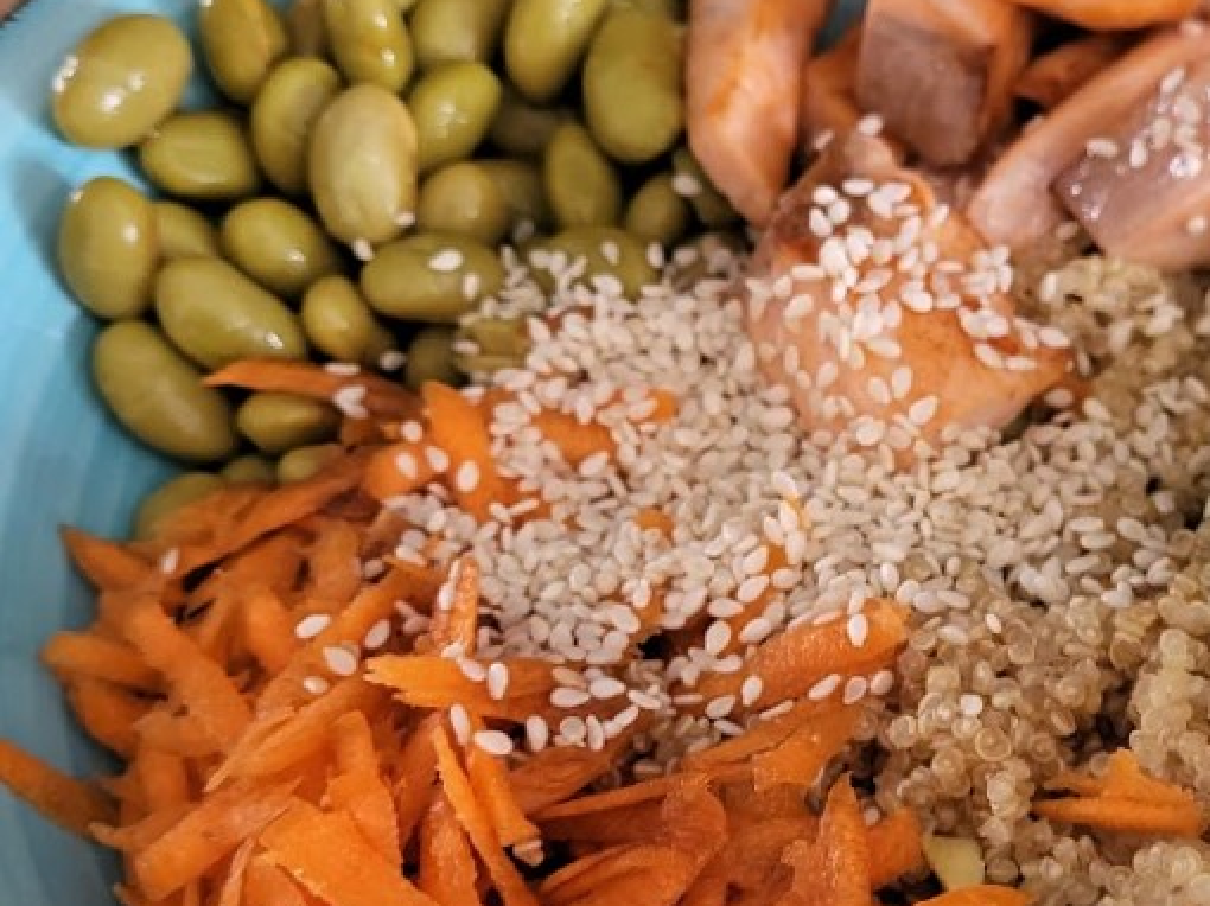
(1) Please work out how wide the edamame bean near (x=634, y=84) is. In cm, please. A rough figure will do.
Solution: It's about 1 cm across.
(2) From where this photo was taken, how far away is the cooked salmon piece near (x=1168, y=145)? In cm, please. A rough figure will do.
Solution: 33 cm or so.
